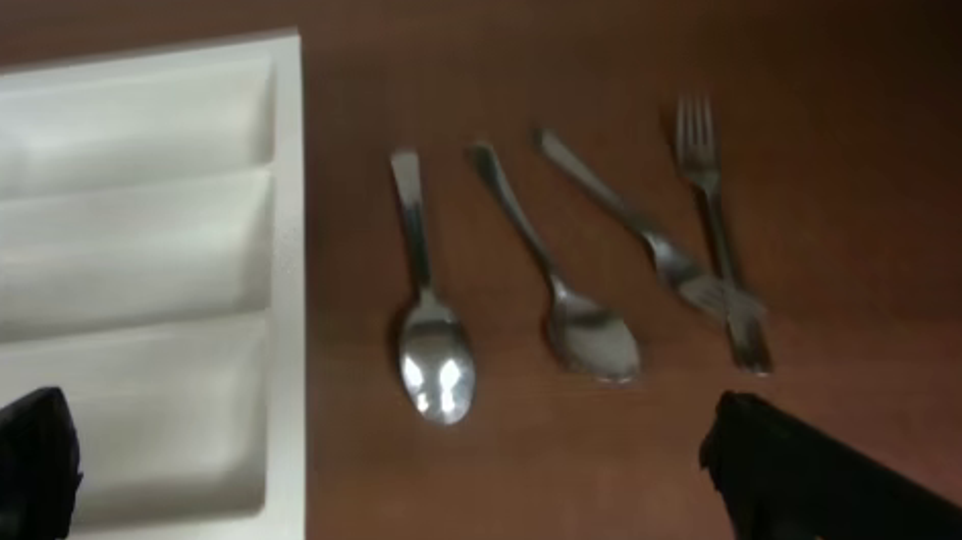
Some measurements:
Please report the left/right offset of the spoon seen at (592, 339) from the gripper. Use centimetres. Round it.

Right by 11 centimetres.

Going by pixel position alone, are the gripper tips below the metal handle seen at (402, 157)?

Yes.

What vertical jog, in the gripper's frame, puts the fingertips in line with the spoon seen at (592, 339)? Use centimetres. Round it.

Down by 15 centimetres.

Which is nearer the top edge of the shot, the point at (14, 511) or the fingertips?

The fingertips.

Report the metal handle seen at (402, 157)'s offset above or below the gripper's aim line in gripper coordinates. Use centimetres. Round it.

Down by 10 centimetres.

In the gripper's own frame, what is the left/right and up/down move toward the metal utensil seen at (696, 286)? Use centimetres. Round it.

Right by 18 centimetres, down by 14 centimetres.

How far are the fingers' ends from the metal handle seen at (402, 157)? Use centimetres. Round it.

37 centimetres.

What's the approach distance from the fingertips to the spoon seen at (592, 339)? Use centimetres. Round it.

21 centimetres.

